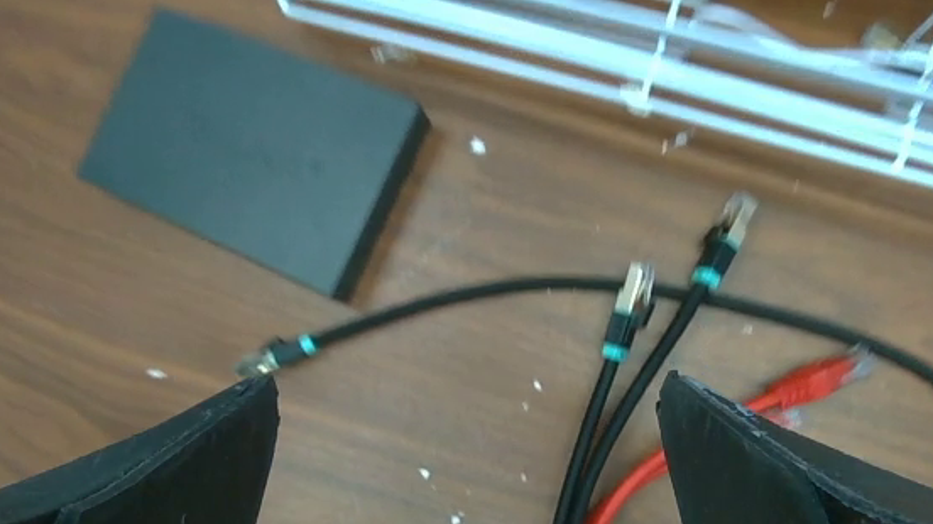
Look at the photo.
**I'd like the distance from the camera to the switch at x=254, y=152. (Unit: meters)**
0.322m

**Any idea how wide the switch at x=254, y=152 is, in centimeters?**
9.8cm

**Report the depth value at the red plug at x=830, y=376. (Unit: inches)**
10.8in

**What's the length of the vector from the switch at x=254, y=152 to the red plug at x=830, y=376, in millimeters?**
279mm

